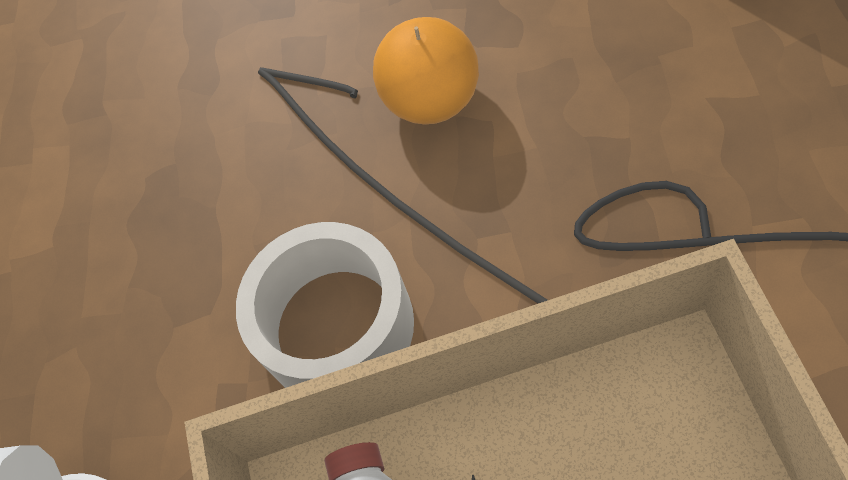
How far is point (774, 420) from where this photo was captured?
0.438m

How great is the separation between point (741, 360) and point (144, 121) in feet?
1.463

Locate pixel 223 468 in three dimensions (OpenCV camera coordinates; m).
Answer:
(-0.106, 0.121, 0.442)

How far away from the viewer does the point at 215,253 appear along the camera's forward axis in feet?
1.842

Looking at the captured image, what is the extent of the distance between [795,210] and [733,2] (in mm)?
171

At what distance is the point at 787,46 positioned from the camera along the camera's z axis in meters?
0.571

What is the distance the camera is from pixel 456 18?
62.5 centimetres

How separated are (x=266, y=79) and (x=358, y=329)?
8.49 inches

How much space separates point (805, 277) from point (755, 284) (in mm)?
96

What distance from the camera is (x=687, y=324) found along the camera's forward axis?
48.9 cm

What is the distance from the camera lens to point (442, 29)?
54.0 centimetres

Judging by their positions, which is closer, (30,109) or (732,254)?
(732,254)

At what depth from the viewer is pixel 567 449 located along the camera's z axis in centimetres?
46.6

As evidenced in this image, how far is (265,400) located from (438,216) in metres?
0.181

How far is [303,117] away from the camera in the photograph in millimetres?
597

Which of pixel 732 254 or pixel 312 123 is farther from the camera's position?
pixel 312 123

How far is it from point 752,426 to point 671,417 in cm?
4.3

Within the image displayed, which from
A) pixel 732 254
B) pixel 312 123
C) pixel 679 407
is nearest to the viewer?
pixel 732 254

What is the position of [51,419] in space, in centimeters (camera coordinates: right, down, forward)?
(-23.4, 11.3, 52.3)

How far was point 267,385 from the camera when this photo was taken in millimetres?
513

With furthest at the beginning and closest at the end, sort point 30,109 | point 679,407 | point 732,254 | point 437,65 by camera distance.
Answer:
point 30,109
point 437,65
point 679,407
point 732,254

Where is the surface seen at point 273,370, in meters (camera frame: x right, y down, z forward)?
(-0.084, 0.073, 0.465)
